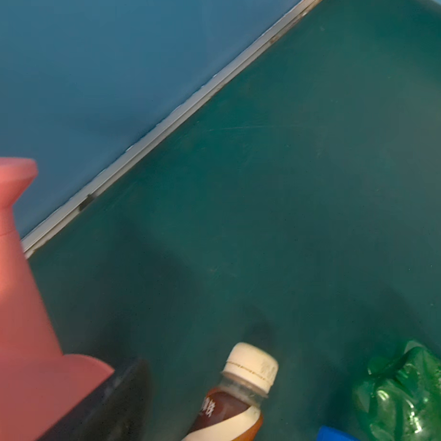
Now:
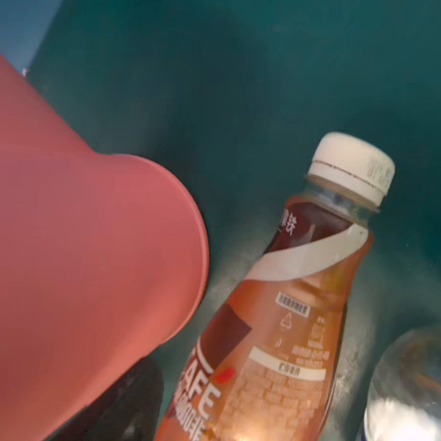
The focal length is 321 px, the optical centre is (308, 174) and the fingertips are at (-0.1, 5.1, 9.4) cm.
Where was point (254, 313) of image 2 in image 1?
out of view
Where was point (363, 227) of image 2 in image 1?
[257, 408]
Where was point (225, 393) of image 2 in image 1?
out of view
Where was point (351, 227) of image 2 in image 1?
[249, 409]
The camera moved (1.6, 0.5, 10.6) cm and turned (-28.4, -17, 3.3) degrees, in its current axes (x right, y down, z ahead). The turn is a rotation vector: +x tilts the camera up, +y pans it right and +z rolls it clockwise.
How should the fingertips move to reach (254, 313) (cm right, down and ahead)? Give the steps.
In image 1: out of view, so can't triangulate
Depth by eye ≈ 10.4 cm
Right of the camera ≈ -1.7 cm
Down from the camera ≈ 4.2 cm
Offset = (right, down, depth) − fingertips = (-1.7, 4.2, 10.4) − (-0.1, 5.1, 9.4) = (-1.6, -0.9, 1.0) cm
Would the fingertips close on that exact spot? maybe
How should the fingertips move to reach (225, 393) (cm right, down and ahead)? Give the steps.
In image 1: out of view, so can't triangulate
Depth by eye ≈ 9.8 cm
Right of the camera ≈ -2.5 cm
Down from the camera ≈ 6.2 cm
Offset = (right, down, depth) − fingertips = (-2.5, 6.2, 9.8) − (-0.1, 5.1, 9.4) = (-2.4, 1.1, 0.4) cm
Would the fingertips close on that exact spot? maybe
